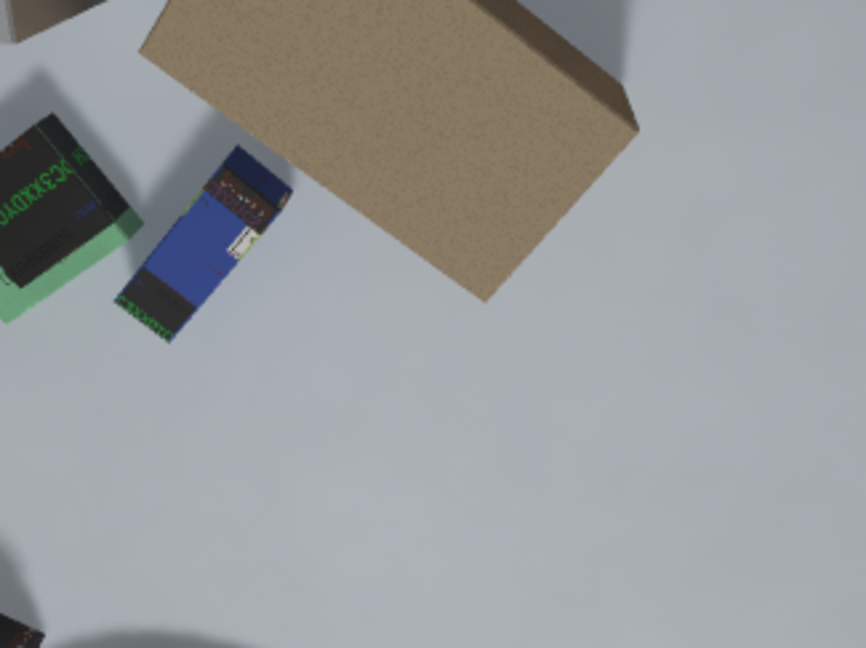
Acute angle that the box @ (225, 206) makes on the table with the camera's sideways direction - 49 deg
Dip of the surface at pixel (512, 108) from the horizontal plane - 0 deg
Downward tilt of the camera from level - 63 deg
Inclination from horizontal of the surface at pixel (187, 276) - 0 deg
